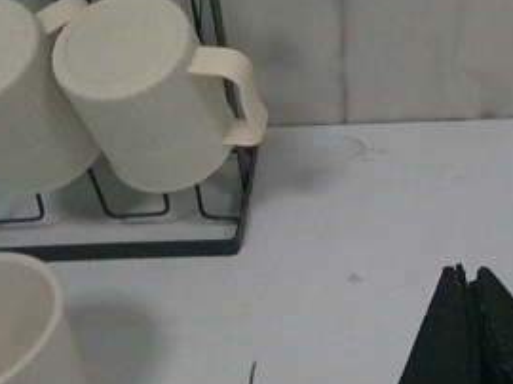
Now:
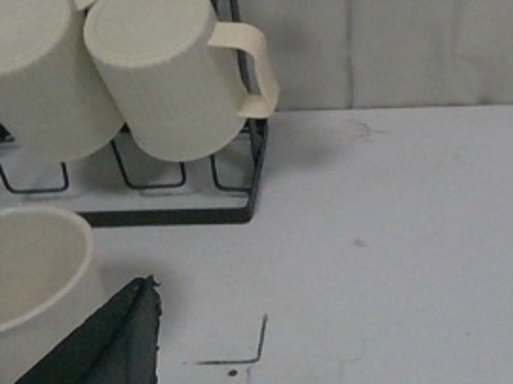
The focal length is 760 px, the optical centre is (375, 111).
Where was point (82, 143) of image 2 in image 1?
[56, 174]
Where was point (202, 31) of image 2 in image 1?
[181, 58]
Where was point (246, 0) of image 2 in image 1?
[231, 15]
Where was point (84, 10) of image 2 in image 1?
[54, 33]
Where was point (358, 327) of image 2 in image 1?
[353, 376]
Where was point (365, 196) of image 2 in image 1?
[361, 224]
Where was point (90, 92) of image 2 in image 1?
[61, 122]
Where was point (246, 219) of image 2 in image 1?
[233, 251]
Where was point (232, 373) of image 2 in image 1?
out of view
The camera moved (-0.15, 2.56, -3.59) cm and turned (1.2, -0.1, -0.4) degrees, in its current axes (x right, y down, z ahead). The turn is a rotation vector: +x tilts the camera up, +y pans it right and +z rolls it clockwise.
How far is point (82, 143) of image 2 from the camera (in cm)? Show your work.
Same point in image 1: (56, 174)
Lens distortion: small
Corrected for the turn = (56, 174) rotated by (-1.2, 0.1, 0.4) degrees = (56, 188)
Disparity in y = 188 - 143 = 45 px
Pixels from centre = 188 - 111 = 77 px
Depth = (focal length * move down - pixels from centre * move ahead) / disparity = (760 * 2.56 - 77 * (-3.59)) / 45 = (1945.6 - (-276.43)) / 45 = 2222.03 / 45 = 49.4 cm
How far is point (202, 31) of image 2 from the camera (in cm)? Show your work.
Same point in image 1: (181, 58)
Lens distortion: small
Corrected for the turn = (181, 58) rotated by (-1.2, 0.1, 0.4) degrees = (183, 73)
Disparity in y = 73 - 31 = 42 px
Pixels from centre = 73 - 111 = -38 px
Depth = (focal length * move down - pixels from centre * move ahead) / disparity = (760 * 2.56 - (-38) * (-3.59)) / 42 = (1945.6 - 136.42) / 42 = 1809.18 / 42 = 43.1 cm
